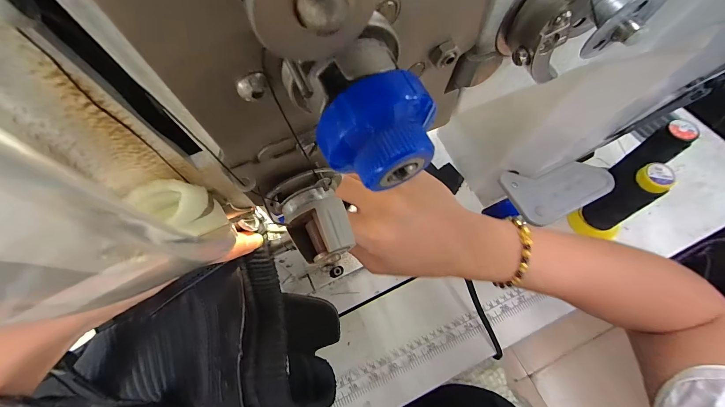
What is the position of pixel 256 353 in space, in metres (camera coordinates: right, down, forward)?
(-0.072, 0.102, 0.214)

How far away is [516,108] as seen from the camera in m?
0.303

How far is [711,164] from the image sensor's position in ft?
1.834

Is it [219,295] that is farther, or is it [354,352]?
[354,352]

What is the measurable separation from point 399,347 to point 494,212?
0.217 m

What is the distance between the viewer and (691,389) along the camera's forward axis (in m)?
0.210

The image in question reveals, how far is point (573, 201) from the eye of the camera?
346mm

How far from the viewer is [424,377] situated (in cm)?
36.1

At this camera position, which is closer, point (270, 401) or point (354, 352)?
point (270, 401)

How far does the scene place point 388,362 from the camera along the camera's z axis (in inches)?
14.66

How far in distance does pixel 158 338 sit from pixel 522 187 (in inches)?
14.30

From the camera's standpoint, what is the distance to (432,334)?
383 mm

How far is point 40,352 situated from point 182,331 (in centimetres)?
7.2

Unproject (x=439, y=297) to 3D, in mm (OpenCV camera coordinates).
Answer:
(97, 119, 400)

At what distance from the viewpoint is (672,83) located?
0.926ft

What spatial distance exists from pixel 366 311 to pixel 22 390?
300mm

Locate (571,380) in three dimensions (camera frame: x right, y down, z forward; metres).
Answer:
(0.738, 0.625, 1.112)

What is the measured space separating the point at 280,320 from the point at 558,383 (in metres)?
1.354

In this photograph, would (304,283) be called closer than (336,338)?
No

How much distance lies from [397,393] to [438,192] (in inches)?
10.32

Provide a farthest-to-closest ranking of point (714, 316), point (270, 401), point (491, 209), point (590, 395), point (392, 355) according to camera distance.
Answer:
point (590, 395) > point (491, 209) > point (392, 355) > point (714, 316) > point (270, 401)

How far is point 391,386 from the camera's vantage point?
36.0 cm

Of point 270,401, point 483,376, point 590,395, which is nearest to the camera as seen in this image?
point 270,401
